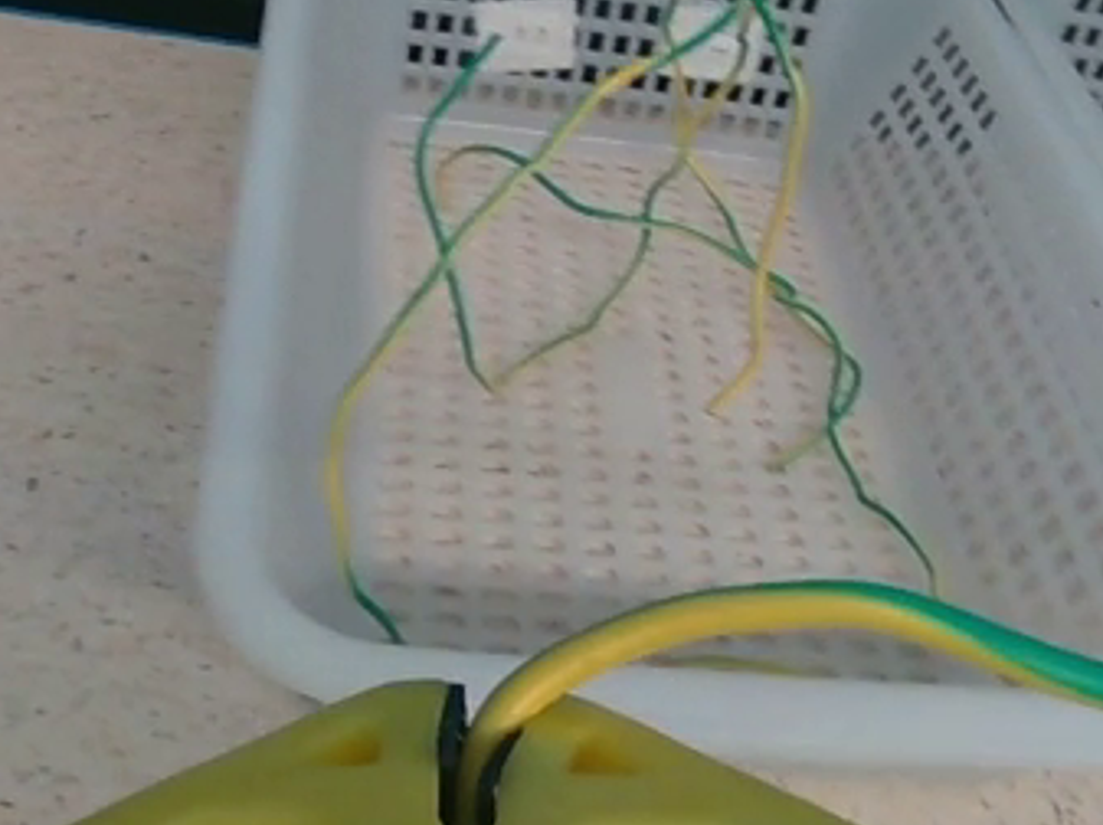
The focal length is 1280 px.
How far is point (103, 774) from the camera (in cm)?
32.5
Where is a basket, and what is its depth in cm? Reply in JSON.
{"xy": [1091, 492], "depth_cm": 35.8}
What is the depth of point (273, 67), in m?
0.376
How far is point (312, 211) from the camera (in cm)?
37.5
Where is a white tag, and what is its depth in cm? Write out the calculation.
Pixel: (538, 31)
Endpoints: (479, 34), (574, 34)
Size in pixels = 574 - 479 = 95 px
Real size ≈ 3.8 cm
Depth = focal length * real size / size in pixels = 1280 * 3.8 / 95 = 51.2 cm
